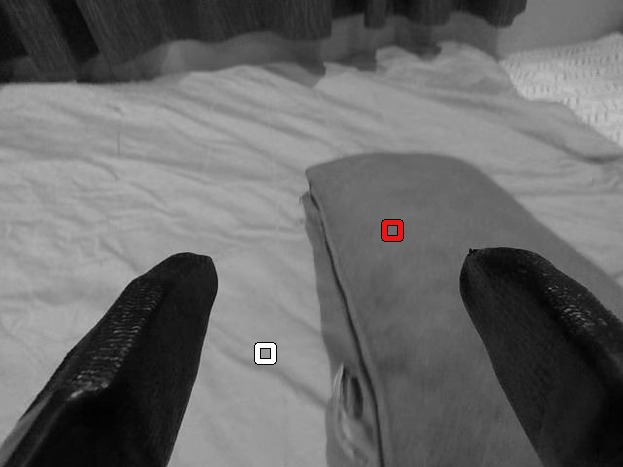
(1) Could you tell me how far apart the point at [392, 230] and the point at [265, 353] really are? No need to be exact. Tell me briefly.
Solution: Going straight from the point at [392, 230] to the point at [265, 353] covers 17 centimeters.
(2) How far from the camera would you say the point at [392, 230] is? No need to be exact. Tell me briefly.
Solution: Seen from the camera, the point at [392, 230] lies at a depth of 33 centimeters.
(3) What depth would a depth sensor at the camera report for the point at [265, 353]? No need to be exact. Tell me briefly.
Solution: Relative to the camera, the point at [265, 353] sits at a depth of 38 centimeters.
